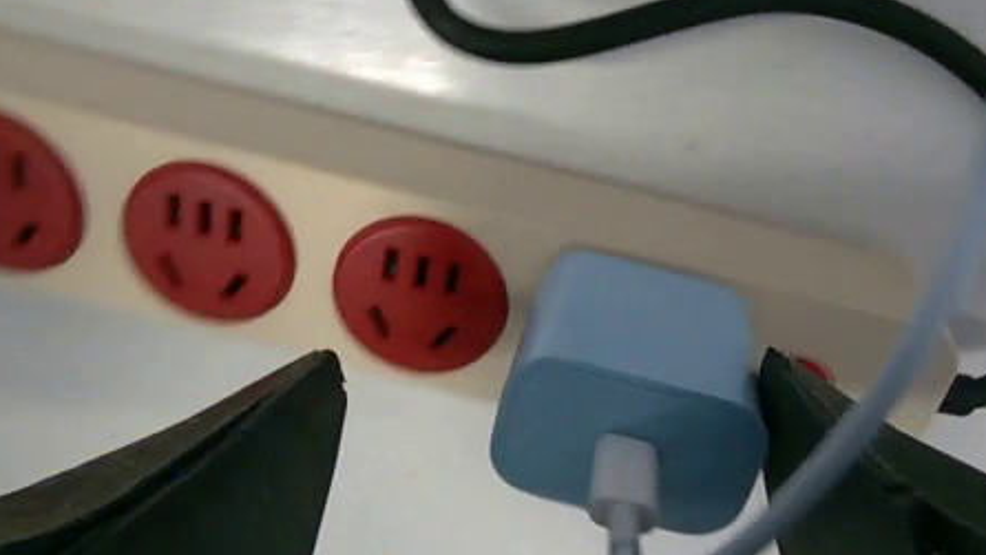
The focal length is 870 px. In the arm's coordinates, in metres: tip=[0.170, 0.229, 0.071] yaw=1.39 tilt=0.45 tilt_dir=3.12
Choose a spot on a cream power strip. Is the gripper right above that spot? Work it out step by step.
Cream power strip: pixel (149, 191)
Spot straight below the gripper: (545, 377)
Offset right in the picture: about -0.083 m
Offset up in the picture: about 0.021 m
Picture right, in the arm's axes = (cos(yaw), sin(yaw)) = (cos(1.39), sin(1.39)) = (0.180, 0.984)
Picture up, in the arm's axes = (-sin(yaw), cos(yaw)) = (-0.984, 0.180)
Move = offset right * picture right + offset up * picture up = -0.083 * (0.180, 0.984) + 0.021 * (-0.984, 0.180) = (-0.036, -0.078) m
Goal = tip + move = (0.170, 0.229) + (-0.036, -0.078) = (0.134, 0.151) m
Distance to move = sqrt((-0.036)^2 + (-0.078)^2) = 0.086 m
Lined up (within 0.02 m)? 0.086 >= 0.02, so no
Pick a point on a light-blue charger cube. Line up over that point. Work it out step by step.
Light-blue charger cube: pixel (635, 350)
Spot straight below the gripper: (545, 377)
Offset right in the picture: about 0.015 m
Offset up in the picture: about 0.008 m
Picture right, in the arm's axes = (cos(yaw), sin(yaw)) = (cos(1.39), sin(1.39)) = (0.180, 0.984)
Picture up, in the arm's axes = (-sin(yaw), cos(yaw)) = (-0.984, 0.180)
Move = offset right * picture right + offset up * picture up = 0.015 * (0.180, 0.984) + 0.008 * (-0.984, 0.180) = (-0.005, 0.016) m
Goal = tip + move = (0.170, 0.229) + (-0.005, 0.016) = (0.165, 0.245) m
Distance to move = sqrt((-0.005)^2 + 0.016^2) = 0.017 m
Already lined up (within 0.02 m)? 0.017 < 0.02, so yes
